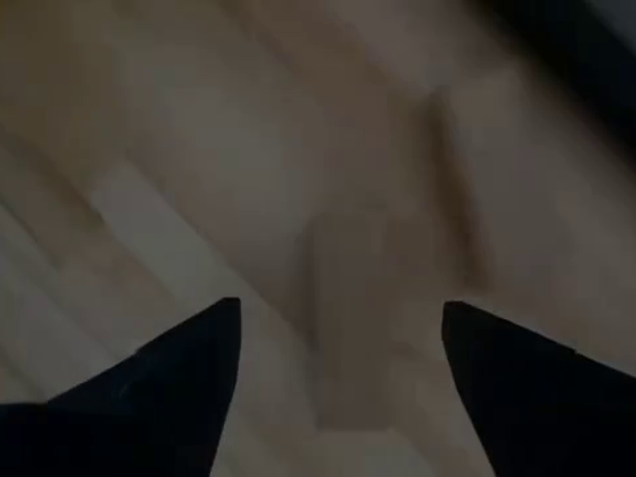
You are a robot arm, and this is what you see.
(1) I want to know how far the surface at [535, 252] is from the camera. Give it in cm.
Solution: 16.5 cm
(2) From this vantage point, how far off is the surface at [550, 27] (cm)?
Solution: 15.1 cm
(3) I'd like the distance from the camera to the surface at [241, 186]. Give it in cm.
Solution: 16.5 cm
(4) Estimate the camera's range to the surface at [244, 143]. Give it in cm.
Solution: 16.5 cm
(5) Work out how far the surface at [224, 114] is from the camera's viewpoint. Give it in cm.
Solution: 16.5 cm
